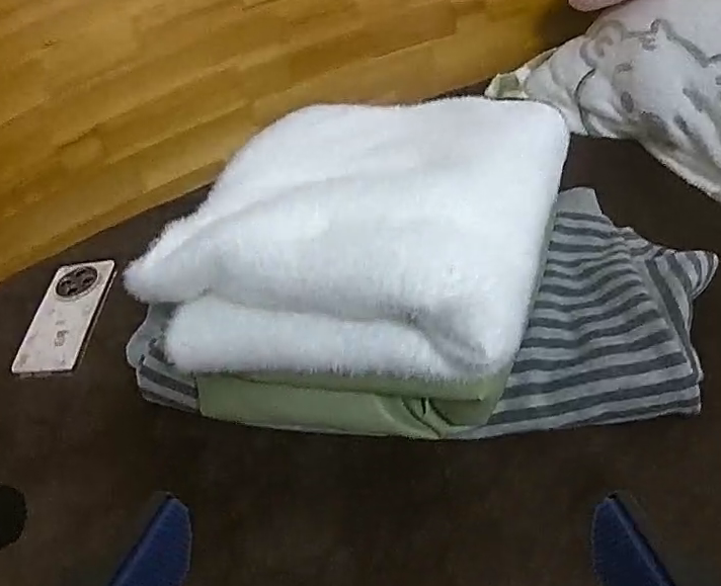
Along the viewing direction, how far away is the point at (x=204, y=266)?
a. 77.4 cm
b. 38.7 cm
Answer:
b. 38.7 cm
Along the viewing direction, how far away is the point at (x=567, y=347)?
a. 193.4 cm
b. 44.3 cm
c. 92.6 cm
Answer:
b. 44.3 cm
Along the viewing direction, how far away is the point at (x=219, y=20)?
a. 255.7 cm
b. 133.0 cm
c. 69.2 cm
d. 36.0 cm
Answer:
c. 69.2 cm
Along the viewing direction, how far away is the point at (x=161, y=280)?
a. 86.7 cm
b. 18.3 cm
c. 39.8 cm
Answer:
c. 39.8 cm
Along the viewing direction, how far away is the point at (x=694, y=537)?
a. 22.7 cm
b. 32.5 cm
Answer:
b. 32.5 cm
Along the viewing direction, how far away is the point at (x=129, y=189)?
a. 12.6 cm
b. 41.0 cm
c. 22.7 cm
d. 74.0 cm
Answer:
d. 74.0 cm
